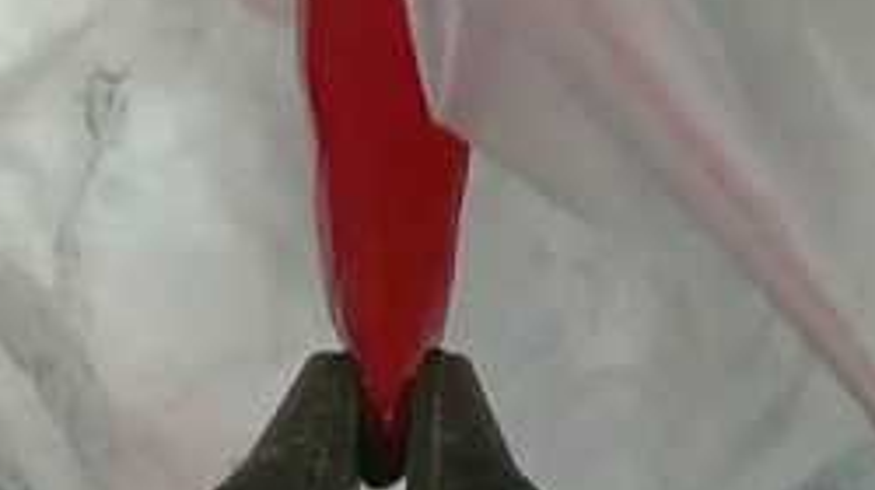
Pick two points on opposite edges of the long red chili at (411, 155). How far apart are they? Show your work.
True size: about 1.6 cm
Endpoints: (320, 165), (466, 150)
Size in the image = sqrt((466 - 320)^2 + (165 - 150)^2) = 147 px
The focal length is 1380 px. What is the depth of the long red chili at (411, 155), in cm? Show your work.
Distance = focal length * true size / size in the image = 1380 * 1.6 / 147 = 15.0 cm
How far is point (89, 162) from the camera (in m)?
0.243
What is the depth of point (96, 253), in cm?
24.4
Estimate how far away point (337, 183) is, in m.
0.150
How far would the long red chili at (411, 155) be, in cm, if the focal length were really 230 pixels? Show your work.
Distance = focal length * true size / size in the image = 230 * 1.6 / 147 = 2.5 cm
